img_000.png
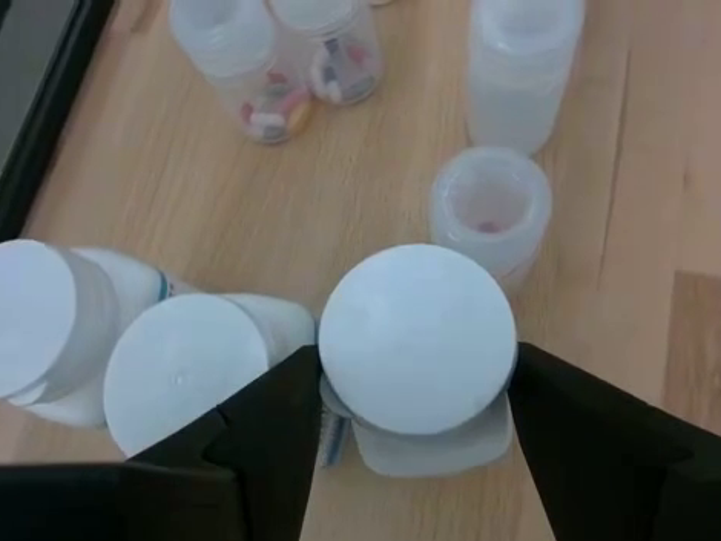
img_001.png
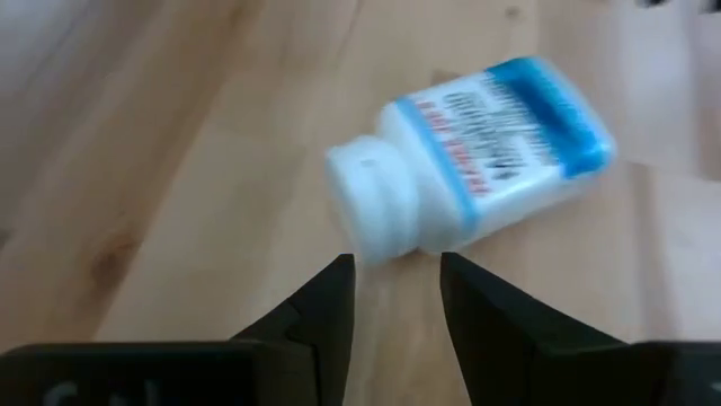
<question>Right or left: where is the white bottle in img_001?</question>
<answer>right</answer>
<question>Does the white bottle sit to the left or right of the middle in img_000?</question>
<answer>right</answer>
